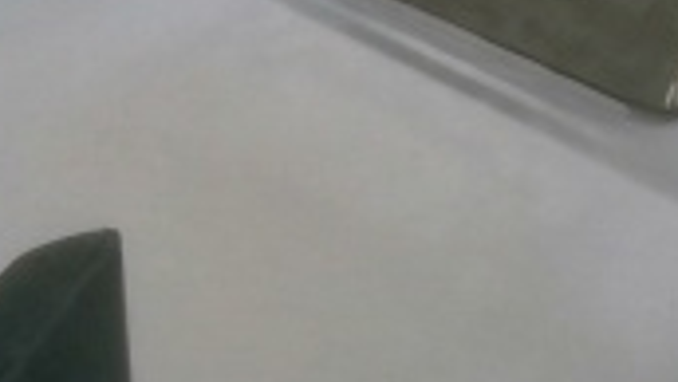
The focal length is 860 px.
Query: the depth at the spot at pixel x=258, y=112? Answer in a sentence.
Result: The camera is 27.2 centimetres from the spot at pixel x=258, y=112.
Query: the depth at the spot at pixel x=333, y=37? Answer in a sentence.
Result: The camera is 29.7 centimetres from the spot at pixel x=333, y=37.
Query: the depth at the spot at pixel x=262, y=124? Answer in a sentence.
Result: The camera is 26.8 centimetres from the spot at pixel x=262, y=124.
Query: the depth at the spot at pixel x=526, y=313? Answer in a sentence.
Result: The camera is 21.5 centimetres from the spot at pixel x=526, y=313.
Query: the depth at the spot at pixel x=372, y=33? Answer in a sentence.
Result: The camera is 29.7 centimetres from the spot at pixel x=372, y=33.
